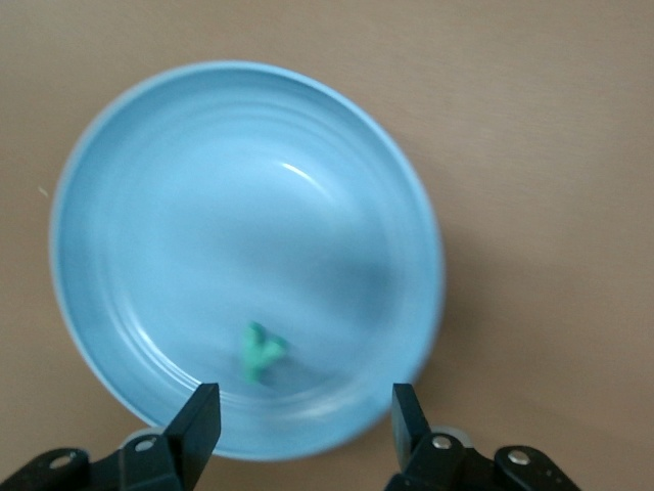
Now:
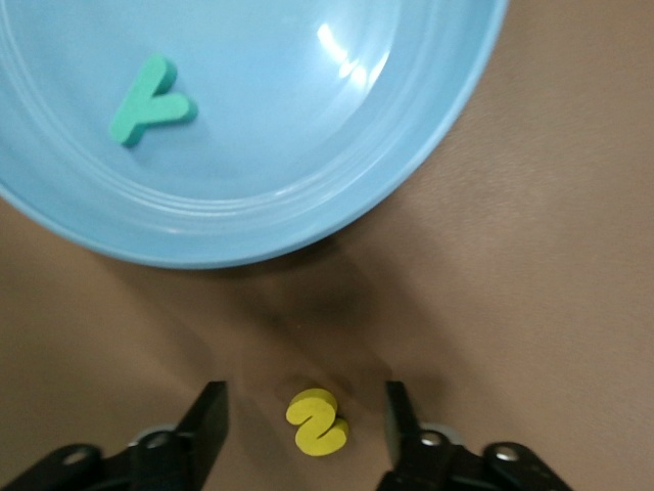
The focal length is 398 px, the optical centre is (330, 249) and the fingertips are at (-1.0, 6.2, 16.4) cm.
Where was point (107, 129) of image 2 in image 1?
[238, 375]
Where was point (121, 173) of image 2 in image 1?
[260, 397]
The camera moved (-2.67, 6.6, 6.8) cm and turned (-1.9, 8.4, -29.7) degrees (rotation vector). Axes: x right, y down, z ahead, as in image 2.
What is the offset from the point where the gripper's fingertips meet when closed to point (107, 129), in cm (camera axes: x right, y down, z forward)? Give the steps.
In image 1: (238, 375)
Lens distortion: small
Without the rotation = (238, 375) rotated by (1.9, -8.4, 29.7) degrees = (127, 288)
Parallax in y = 288 − 129 = 159 px
Pixels from centre = 288 − 249 = 39 px
Depth = (focal length × move down − pixels from centre × move ahead) ÷ parallax = (398 × 6.6 − 39 × 6.8) ÷ 159 = (2626.8 − 265.2) ÷ 159 = 2361.6 ÷ 159 = 14.9 cm
Right of the camera = (x − centre x) × depth ÷ focal length = (107 − 330) × 14.9 ÷ 398 = -8.3 cm
Down from the camera = (y − centre y) × depth ÷ focal length = (129 − 249) × 14.9 ÷ 398 = -4.5 cm
Offset = (right, down, depth) − fingertips = (-8.3, -4.5, 14.9) − (-1.0, 6.2, 16.4) = (-7.3, -10.7, -1.5) cm
Is that point where the fingertips would close? no
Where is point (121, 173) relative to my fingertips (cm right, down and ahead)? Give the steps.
In image 1: (260, 397)
Lens distortion: small
Without the rotation = (260, 397) rotated by (1.9, -8.4, 29.7) degrees = (137, 319)
Parallax in y = 319 − 173 = 146 px
Pixels from centre = 319 − 249 = 70 px
Depth = (focal length × move down − pixels from centre × move ahead) ÷ parallax = (398 × 6.6 − 70 × 6.8) ÷ 146 = (2626.8 − 476) ÷ 146 = 2150.8 ÷ 146 = 14.7 cm
Right of the camera = (x − centre x) × depth ÷ focal length = (121 − 330) × 14.7 ÷ 398 = -7.7 cm
Down from the camera = (y − centre y) × depth ÷ focal length = (173 − 249) × 14.7 ÷ 398 = -2.8 cm
Offset = (right, down, depth) − fingertips = (-7.7, -2.8, 14.7) − (-1.0, 6.2, 16.4) = (-6.7, -9.0, -1.7) cm
Is that point where the fingertips would close? no
